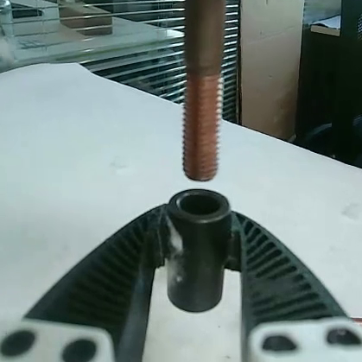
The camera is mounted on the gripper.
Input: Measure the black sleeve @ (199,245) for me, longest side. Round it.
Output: 0.04 meters
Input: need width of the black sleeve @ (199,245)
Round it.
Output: 0.02 meters
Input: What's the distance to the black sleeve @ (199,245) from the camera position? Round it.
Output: 0.12 meters
